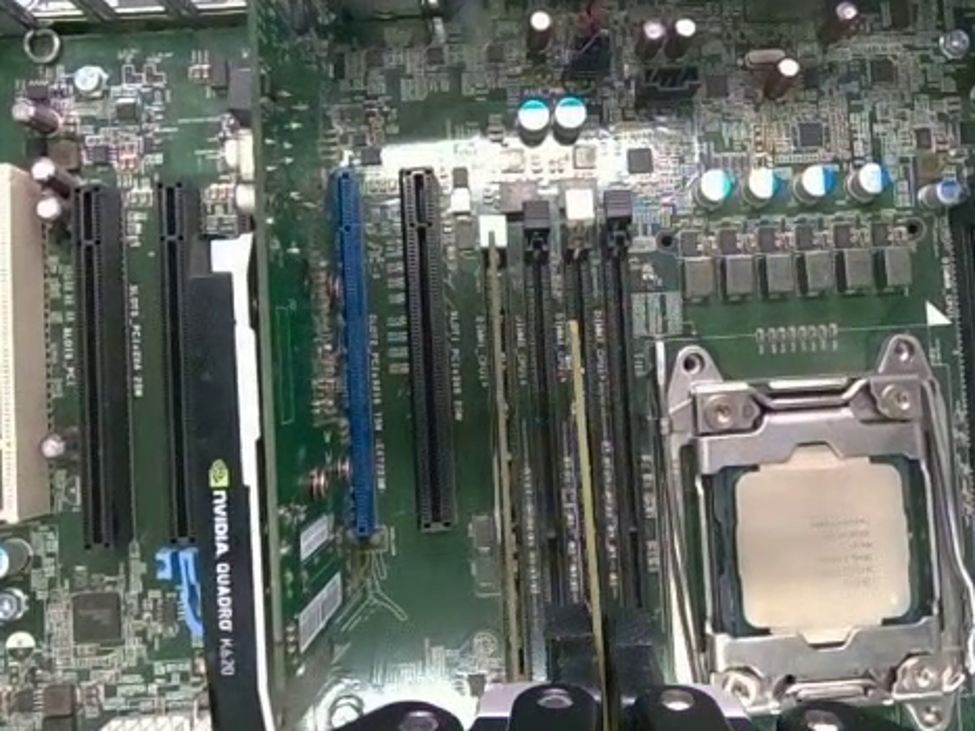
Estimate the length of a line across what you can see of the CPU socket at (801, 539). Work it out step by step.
True size ≈ 7.4 cm
Edge pixels: (677, 546), (960, 532)
Size in the image = √((960 − 677)² + (546 − 532)²) = 283 px
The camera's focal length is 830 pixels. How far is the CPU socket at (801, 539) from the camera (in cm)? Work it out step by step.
Distance from the camera = focal length × true size / size in the image = 830 × 7.4 / 283 = 21.7 cm
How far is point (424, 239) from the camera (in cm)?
21.0
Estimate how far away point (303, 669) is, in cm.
15.3
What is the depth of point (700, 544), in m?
0.209
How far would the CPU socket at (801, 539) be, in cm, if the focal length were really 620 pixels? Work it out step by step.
Distance from the camera = focal length × true size / size in the image = 620 × 7.4 / 283 = 16.2 cm
